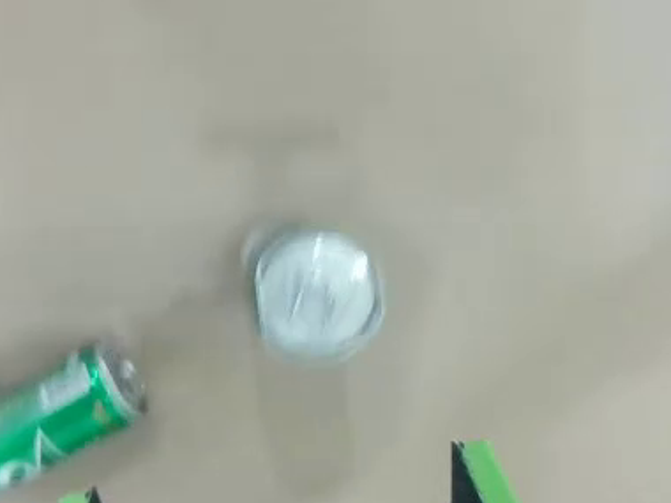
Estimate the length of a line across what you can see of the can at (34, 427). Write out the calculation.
True size ≈ 4.3 cm
Opposite edges: (16, 394), (54, 464)
Size in the image = √((54 - 16)² + (464 - 394)²) = 80 px
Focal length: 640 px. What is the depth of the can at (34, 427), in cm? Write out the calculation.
Depth = focal length · true size / size in the image = 640 · 4.3 / 80 = 34.4 cm
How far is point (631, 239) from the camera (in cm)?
41.0
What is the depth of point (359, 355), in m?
0.386
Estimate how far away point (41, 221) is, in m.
0.348
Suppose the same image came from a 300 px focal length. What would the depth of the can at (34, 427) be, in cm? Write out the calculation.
Depth = focal length · true size / size in the image = 300 · 4.3 / 80 = 16.1 cm
